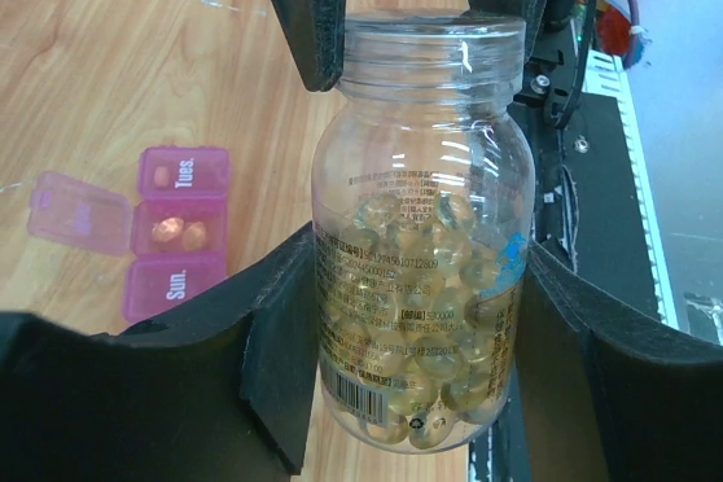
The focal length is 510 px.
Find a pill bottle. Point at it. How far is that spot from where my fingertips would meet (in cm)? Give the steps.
Where the fingertips would meet: pixel (420, 238), depth ≈ 14.9 cm
Pill bottle: pixel (424, 180), depth ≈ 9.4 cm
Ahead = object depth - fingertip depth = 9.4 - 14.9 = -5.5 cm
Right of the fingertips ≈ 0.1 cm
Down from the fingertips ≈ -1.8 cm
Straight-line distance = sqrt(ahead^2 + right^2 + down^2) = sqrt((-5.5)^2 + 0.1^2 + (-1.8)^2) = 5.8 cm
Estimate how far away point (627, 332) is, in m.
0.076
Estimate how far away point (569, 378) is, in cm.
8.4
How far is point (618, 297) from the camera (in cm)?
29.3
